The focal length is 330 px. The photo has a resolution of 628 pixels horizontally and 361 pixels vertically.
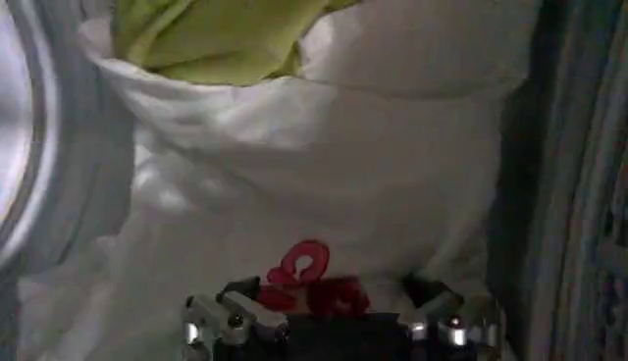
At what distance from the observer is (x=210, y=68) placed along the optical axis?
0.259 meters

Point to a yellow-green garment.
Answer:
(211,34)

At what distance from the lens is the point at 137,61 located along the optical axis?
268mm

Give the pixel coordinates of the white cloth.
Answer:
[314,176]

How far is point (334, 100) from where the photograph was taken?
0.789ft
